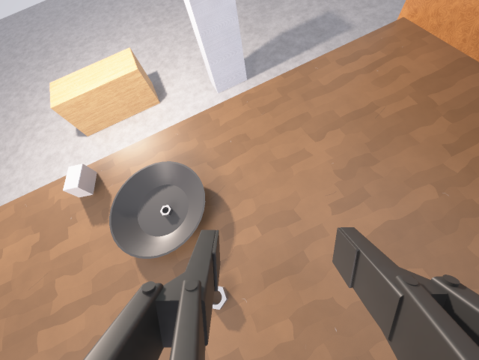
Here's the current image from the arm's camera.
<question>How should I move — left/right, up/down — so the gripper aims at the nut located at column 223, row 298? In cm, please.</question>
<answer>4.0 centimetres to the left, 15.7 centimetres down</answer>
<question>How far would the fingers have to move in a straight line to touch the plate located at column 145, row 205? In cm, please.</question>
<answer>30.0 centimetres</answer>
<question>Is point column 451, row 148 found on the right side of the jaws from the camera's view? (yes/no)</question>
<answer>Yes</answer>
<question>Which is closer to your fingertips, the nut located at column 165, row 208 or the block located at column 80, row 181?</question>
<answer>The nut</answer>
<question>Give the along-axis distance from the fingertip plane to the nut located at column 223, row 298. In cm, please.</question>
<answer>11.1 centimetres</answer>
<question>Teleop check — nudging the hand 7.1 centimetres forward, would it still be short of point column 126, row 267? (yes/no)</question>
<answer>Yes</answer>
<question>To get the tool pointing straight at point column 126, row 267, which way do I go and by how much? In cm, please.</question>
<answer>19.0 centimetres to the left, 15.4 centimetres down</answer>
